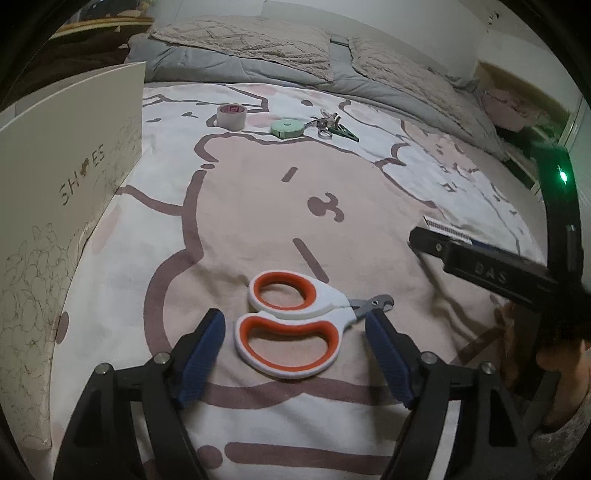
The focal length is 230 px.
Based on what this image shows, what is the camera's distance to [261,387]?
0.092 meters

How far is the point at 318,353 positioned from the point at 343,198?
0.455 feet

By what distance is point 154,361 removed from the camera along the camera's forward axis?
2.68 inches

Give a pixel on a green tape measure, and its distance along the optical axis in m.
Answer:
(287,128), 0.280 m

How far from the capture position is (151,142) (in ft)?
0.716

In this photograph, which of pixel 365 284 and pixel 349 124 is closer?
pixel 365 284

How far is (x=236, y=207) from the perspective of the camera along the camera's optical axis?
167 mm

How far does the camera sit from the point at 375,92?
667 millimetres

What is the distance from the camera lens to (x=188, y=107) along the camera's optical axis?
311mm

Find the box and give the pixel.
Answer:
(443, 229)

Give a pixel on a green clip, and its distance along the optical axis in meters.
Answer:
(335,130), 0.325 meters

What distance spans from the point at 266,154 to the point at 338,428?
24.9 cm

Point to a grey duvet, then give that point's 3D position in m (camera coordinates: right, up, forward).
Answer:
(259, 63), at (-0.112, 0.627, 0.547)

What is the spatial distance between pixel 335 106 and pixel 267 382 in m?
0.503

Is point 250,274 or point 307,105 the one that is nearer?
point 250,274

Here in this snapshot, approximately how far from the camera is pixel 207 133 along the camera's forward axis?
0.251m

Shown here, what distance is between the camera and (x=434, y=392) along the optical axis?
5.3 cm

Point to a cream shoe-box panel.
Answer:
(55, 207)

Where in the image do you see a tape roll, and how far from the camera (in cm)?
[232, 115], 26.4 cm

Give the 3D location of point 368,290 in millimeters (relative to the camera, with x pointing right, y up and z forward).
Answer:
(47, -23, 138)

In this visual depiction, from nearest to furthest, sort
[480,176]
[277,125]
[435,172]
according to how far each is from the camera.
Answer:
[277,125] → [435,172] → [480,176]

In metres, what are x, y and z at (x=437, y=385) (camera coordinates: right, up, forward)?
(0.048, -0.044, 0.055)

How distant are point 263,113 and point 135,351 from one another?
380 millimetres
